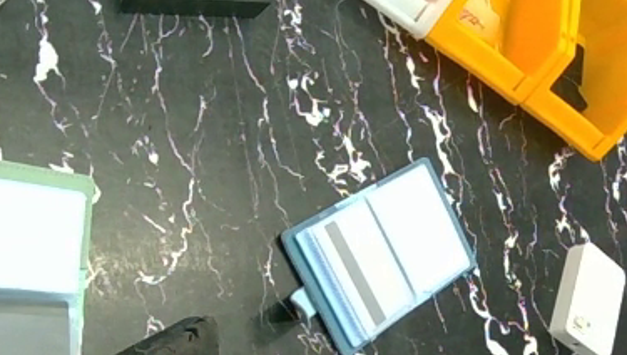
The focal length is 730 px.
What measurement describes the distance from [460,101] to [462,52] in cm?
5.1

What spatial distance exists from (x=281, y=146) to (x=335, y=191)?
5.5 centimetres

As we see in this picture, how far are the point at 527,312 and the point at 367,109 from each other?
0.241 meters

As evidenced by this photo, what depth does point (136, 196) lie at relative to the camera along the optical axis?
49.2 centimetres

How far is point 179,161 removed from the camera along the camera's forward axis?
0.514 meters

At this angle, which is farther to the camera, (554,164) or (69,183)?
(554,164)

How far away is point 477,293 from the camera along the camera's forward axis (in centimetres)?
62.5

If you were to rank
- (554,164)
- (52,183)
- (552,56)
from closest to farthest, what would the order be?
(52,183) < (552,56) < (554,164)

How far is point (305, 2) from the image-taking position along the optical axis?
0.609 m

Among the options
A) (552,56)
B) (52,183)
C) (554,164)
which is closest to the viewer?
(52,183)

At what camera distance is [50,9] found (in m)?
0.498

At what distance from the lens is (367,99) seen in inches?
24.28

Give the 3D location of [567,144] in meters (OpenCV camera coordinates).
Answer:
(0.273, -0.036, 0.748)

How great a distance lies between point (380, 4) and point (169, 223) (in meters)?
0.255

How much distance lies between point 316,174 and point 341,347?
13.3cm

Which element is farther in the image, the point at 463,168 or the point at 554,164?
the point at 554,164

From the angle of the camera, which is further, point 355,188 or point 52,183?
point 355,188

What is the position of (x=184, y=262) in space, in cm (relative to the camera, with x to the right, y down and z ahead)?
(-8.2, 5.7, 49.6)

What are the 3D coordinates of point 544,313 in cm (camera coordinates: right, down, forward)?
(22.1, 13.0, 66.2)

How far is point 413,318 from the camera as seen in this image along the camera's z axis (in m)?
0.581

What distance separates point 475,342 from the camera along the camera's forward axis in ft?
1.993

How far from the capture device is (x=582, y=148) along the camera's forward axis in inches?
28.11

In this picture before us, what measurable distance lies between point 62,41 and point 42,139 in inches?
2.67
